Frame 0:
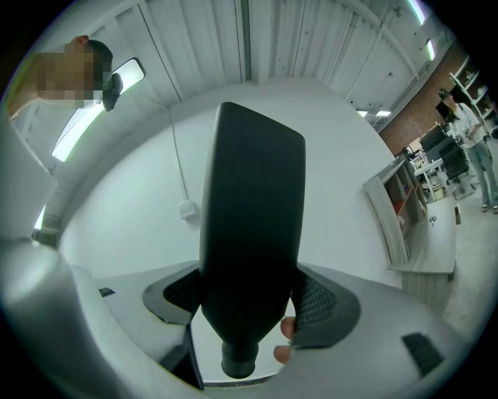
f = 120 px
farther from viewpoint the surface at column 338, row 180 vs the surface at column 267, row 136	the surface at column 338, row 180
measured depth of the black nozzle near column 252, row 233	0.080 m
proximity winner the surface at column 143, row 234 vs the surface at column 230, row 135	the surface at column 230, row 135
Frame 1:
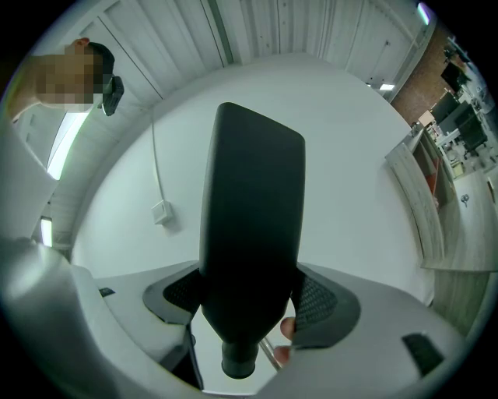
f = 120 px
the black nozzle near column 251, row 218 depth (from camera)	0.081 m
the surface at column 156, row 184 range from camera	0.537 m
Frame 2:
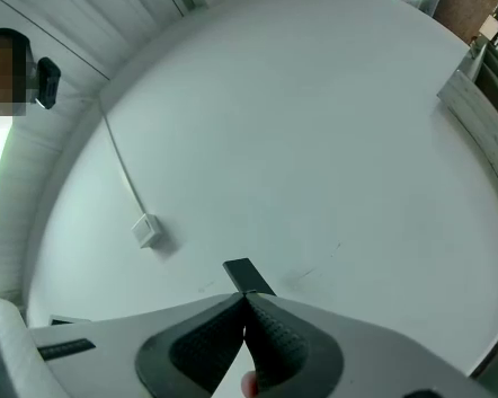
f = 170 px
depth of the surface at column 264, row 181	0.482 m
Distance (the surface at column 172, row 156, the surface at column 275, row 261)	0.495 m
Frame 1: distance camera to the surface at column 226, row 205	0.077 m
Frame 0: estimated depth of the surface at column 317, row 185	0.652 m
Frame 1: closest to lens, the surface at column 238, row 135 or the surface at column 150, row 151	the surface at column 238, row 135
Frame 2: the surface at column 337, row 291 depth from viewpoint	0.381 m
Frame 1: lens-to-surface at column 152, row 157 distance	0.594 m
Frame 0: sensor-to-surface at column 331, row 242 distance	0.558 m
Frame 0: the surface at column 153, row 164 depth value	0.731 m
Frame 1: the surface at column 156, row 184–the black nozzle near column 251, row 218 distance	0.685 m
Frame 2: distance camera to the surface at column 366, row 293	0.359 m
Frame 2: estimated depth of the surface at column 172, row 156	0.579 m
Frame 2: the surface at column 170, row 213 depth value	0.539 m
